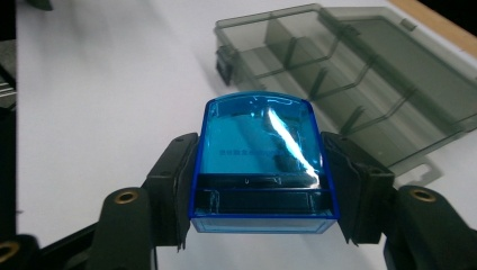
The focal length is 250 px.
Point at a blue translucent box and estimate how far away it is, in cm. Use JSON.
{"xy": [263, 189], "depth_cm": 8.0}
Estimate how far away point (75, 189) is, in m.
0.179
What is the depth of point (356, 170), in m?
0.073
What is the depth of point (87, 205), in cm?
17.4
